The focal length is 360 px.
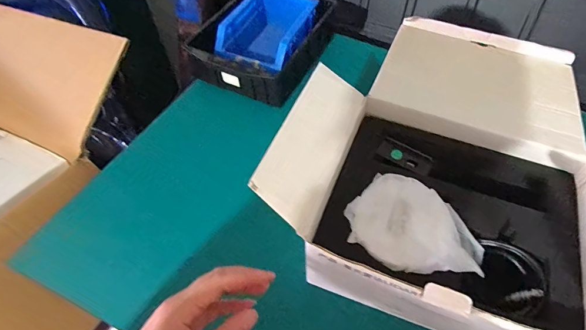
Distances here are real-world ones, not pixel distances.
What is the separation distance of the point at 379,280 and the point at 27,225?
470mm

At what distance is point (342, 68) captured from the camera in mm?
668

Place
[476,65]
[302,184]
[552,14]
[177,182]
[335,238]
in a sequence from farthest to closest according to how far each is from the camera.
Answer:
[552,14] > [177,182] > [476,65] > [335,238] > [302,184]

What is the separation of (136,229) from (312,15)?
0.462 m

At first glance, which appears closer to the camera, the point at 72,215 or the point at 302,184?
the point at 302,184

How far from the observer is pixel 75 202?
0.529 m

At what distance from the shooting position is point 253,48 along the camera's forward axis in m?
0.719

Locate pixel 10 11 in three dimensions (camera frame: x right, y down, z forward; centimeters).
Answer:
(-55.6, -30.9, 78.4)

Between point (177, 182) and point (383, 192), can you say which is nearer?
point (383, 192)

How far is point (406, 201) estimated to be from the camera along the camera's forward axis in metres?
0.364

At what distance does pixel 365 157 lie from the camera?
46.4 cm

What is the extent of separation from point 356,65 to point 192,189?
37.2cm

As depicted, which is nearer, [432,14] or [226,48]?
[226,48]

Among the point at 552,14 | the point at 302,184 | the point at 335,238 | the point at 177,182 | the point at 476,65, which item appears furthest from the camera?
the point at 552,14

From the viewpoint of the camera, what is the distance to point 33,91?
98.3cm

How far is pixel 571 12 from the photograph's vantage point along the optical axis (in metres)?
0.711

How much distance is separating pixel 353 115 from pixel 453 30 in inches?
10.58

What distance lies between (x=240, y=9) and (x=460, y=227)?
1.717ft

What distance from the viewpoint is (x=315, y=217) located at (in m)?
0.352

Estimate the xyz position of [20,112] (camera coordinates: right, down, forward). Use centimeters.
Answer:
(-69.4, -13.7, 102.1)

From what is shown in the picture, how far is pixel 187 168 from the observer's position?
2.048 feet

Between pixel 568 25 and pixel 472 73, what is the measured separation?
1.514 ft

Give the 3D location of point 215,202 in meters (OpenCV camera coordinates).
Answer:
(-0.133, 0.065, 0.658)
